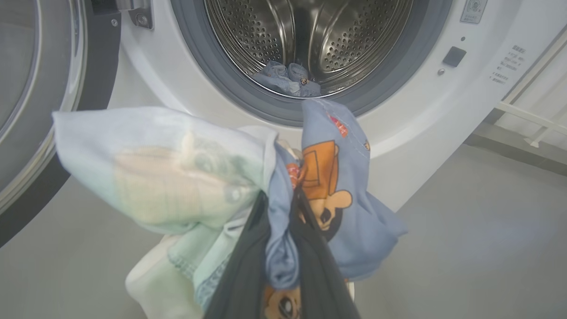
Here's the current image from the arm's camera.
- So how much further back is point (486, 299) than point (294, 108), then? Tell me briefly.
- 19.0cm more distance.
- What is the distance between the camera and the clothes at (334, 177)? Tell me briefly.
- Close to 9.1cm.
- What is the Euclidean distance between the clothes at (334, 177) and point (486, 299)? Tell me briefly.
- Just about 75.0cm.
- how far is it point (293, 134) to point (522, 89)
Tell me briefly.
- About 149.9cm.
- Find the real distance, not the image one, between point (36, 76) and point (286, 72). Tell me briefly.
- Roughly 36.5cm.
